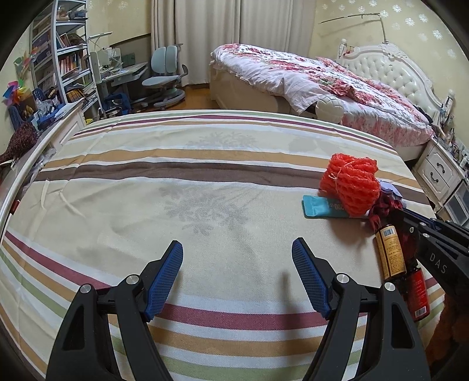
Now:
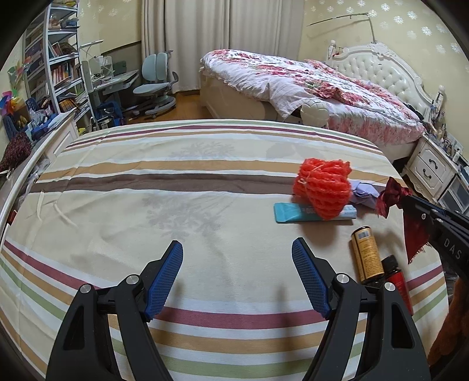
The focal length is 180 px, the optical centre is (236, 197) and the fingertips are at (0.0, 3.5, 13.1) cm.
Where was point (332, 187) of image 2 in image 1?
[364, 185]
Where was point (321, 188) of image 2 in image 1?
[353, 185]
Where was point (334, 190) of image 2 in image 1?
[367, 188]
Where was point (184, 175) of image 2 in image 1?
[205, 164]
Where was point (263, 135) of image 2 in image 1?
[284, 128]
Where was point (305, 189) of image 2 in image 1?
[335, 185]
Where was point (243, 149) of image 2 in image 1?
[265, 141]
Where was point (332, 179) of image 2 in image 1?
[365, 177]
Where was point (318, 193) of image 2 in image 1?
[350, 189]
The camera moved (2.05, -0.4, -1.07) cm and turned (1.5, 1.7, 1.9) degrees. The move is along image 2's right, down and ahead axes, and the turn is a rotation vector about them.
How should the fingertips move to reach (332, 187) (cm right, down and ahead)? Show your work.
Same point in image 1: (364, 185)
Lens distortion: too large to triangulate
Depth by eye ≈ 13.9 cm
Right of the camera ≈ 8.2 cm
Down from the camera ≈ -0.8 cm
Offset = (right, down, depth) - fingertips = (8.2, -0.8, 13.9) - (0.0, 3.5, 13.1) = (8.2, -4.3, 0.8) cm
Would the fingertips close on that exact spot? no
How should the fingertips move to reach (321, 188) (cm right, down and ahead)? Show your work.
Same point in image 1: (353, 185)
Lens distortion: too large to triangulate
Depth by eye ≈ 14.6 cm
Right of the camera ≈ 7.4 cm
Down from the camera ≈ -0.8 cm
Offset = (right, down, depth) - fingertips = (7.4, -0.8, 14.6) - (0.0, 3.5, 13.1) = (7.4, -4.3, 1.5) cm
Would the fingertips close on that exact spot? no
